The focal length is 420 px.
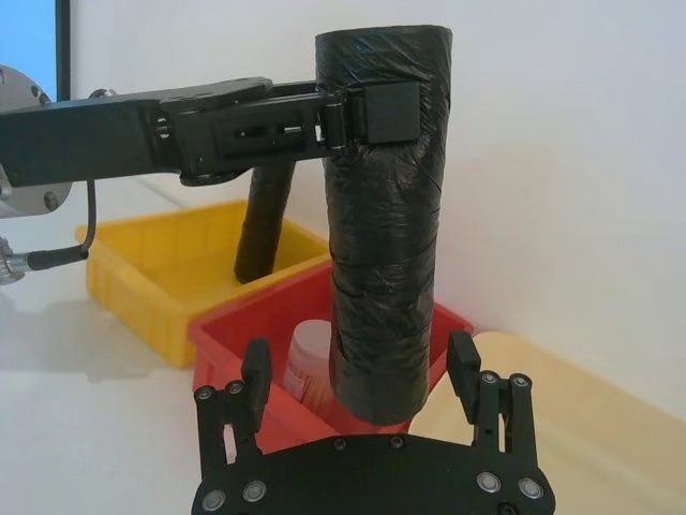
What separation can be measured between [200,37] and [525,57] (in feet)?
1.450

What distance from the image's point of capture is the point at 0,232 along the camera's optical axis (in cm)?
48.1

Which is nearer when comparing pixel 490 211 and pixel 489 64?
pixel 489 64

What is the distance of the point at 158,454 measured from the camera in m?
0.307

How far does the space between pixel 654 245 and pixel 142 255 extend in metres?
0.514

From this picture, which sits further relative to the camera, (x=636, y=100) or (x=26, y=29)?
(x=26, y=29)

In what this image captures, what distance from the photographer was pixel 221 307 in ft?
1.189

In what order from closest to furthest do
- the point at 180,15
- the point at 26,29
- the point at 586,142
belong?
the point at 586,142, the point at 180,15, the point at 26,29

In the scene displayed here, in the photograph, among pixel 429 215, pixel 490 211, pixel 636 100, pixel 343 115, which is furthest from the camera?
pixel 490 211

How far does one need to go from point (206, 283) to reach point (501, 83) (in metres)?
0.385

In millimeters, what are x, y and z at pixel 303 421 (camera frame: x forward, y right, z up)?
(279, -27, -109)

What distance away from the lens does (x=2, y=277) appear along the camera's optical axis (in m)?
0.185

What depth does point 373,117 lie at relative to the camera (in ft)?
0.445

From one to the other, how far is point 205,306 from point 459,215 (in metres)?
0.272

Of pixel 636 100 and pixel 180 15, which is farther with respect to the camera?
pixel 180 15

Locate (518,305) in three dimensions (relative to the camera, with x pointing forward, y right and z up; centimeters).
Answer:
(43.9, 18.1, -5.0)

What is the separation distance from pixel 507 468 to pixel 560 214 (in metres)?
0.347

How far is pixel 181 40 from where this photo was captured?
2.000 feet

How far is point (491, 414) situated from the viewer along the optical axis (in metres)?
0.139

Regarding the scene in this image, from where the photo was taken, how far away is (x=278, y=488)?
0.103 metres

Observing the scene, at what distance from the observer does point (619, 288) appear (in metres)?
0.385

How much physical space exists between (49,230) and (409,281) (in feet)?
1.716

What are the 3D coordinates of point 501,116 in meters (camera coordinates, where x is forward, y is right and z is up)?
(0.402, 0.150, 0.135)
